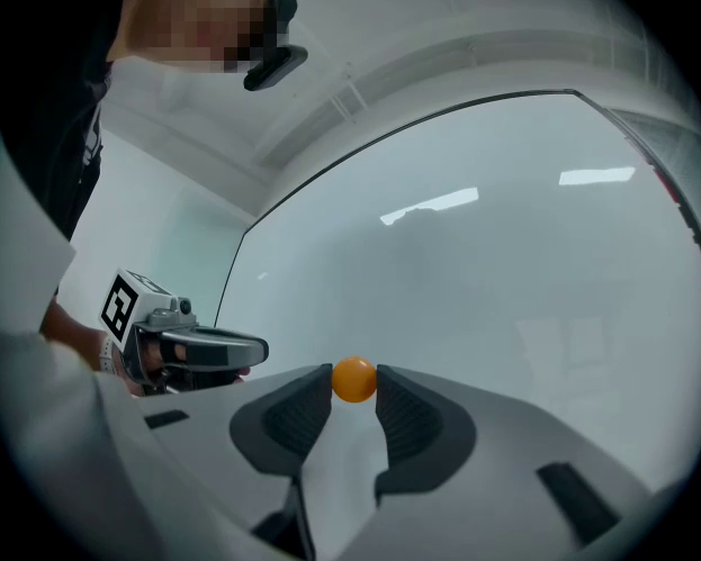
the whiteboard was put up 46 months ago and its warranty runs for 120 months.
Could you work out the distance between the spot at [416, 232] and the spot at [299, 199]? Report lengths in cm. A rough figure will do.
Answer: 38 cm.
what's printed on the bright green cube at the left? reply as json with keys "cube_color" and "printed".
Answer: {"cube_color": "white, not green", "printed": "a black and white square marker pattern"}
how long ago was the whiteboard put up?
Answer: 46 months ago
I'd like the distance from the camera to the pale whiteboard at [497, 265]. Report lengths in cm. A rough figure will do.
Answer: 12 cm.
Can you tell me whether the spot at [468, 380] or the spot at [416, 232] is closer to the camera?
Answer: The spot at [468, 380].
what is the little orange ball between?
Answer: the two dark gripper fingertips
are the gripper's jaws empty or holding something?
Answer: holding something
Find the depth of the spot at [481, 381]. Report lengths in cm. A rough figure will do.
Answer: 10 cm.
